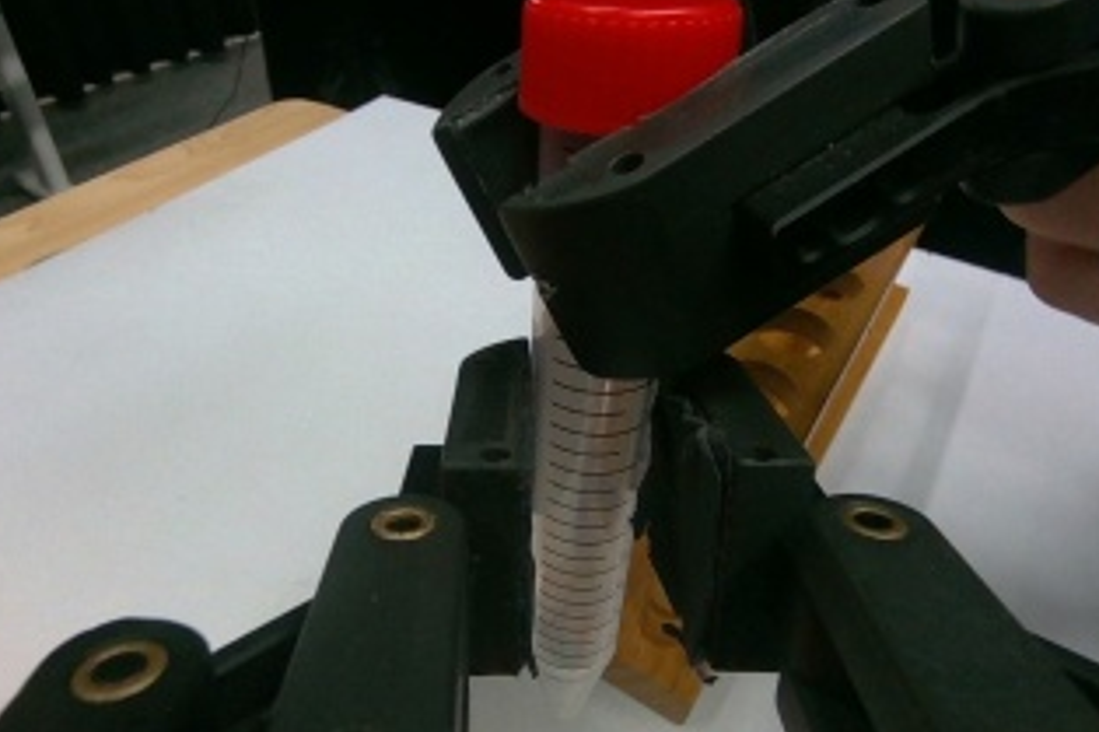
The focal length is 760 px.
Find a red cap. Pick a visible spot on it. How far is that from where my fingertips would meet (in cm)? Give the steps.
Where the fingertips would meet: at (586, 429), depth ≈ 11.4 cm
Red cap: at (628, 36), depth ≈ 6.6 cm
Ahead = object depth - fingertip depth = 6.6 - 11.4 = -4.8 cm
Right of the fingertips ≈ 0.0 cm
Down from the fingertips ≈ -3.7 cm
Total distance = √(ahead² + right² + down²) = √((-4.8)² + 0.0² + (-3.7)²) = 6.1 cm
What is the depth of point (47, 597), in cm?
23.9
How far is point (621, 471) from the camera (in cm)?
9.4
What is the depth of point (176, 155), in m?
0.52
